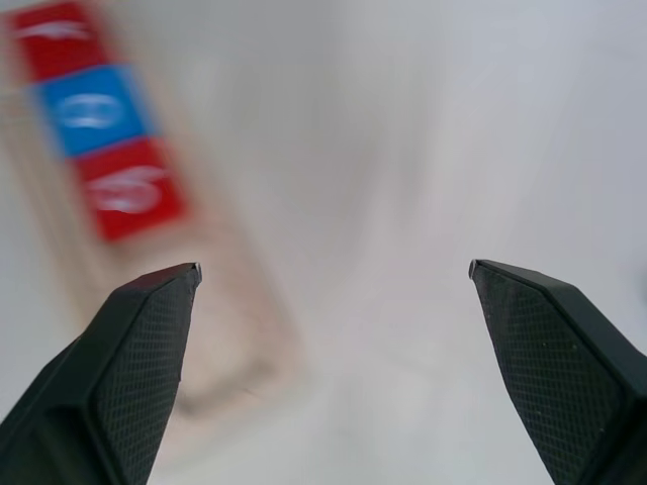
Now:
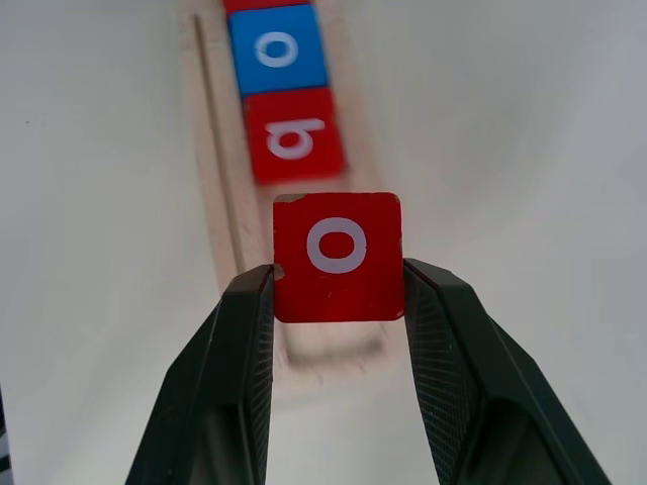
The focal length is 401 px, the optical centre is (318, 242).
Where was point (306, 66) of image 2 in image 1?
[122, 118]
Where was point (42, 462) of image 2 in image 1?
out of view
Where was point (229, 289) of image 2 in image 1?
on the gripper
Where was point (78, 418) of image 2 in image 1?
out of view
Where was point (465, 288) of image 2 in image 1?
on the gripper
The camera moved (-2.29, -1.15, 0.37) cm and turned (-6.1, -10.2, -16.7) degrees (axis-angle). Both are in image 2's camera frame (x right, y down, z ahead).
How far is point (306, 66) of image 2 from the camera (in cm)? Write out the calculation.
Match in image 1: (122, 118)
Lens distortion: small
Without the rotation = (122, 118) rotated by (6.1, 10.2, 16.7) degrees = (245, 38)
Disparity in x = 245 − 306 = -61 px
Pixels from centre = 245 − 318 = -73 px
Depth = (focal length × move right − pixels from centre × move ahead) / disparity = (401 × (-2.29) − (-73) × 0.37) / (-61) = (-918.29 − (-27.01)) / (-61) = -891.28 / (-61) = 14.6 cm
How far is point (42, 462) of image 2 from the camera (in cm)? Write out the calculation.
Match in image 1: out of view, so can't triangulate
Depth by eye ≈ 13.3 cm
